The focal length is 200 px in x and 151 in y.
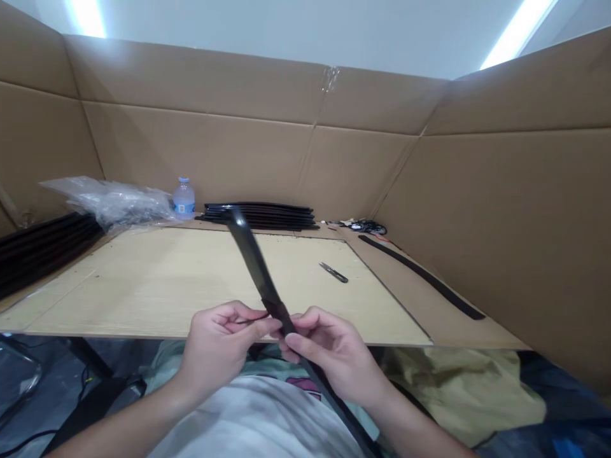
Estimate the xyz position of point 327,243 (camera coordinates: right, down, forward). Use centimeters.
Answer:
(6.9, 6.4, 71.3)

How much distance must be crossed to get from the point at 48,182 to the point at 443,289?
1.081 meters

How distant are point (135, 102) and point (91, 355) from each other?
1.134 metres

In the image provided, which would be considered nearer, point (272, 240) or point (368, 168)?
point (272, 240)

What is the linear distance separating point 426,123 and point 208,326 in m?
0.919

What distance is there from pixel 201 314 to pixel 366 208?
2.722 feet

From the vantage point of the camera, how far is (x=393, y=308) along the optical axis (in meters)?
0.472

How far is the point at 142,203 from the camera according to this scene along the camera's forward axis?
563mm

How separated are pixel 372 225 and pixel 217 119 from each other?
0.756 meters

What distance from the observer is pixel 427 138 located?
76.9cm

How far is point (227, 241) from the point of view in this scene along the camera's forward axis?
56.2 centimetres

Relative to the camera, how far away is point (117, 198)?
0.434 meters

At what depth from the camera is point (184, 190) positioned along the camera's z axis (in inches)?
23.97

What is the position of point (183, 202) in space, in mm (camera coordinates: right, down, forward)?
(-421, -125, 625)

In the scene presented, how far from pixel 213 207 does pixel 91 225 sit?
366 mm

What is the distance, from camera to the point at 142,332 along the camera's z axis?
26.7cm

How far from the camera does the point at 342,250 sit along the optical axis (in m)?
0.685

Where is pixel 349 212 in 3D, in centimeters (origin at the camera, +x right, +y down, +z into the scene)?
(17.1, -9.2, 90.8)

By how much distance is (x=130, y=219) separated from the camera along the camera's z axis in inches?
21.23
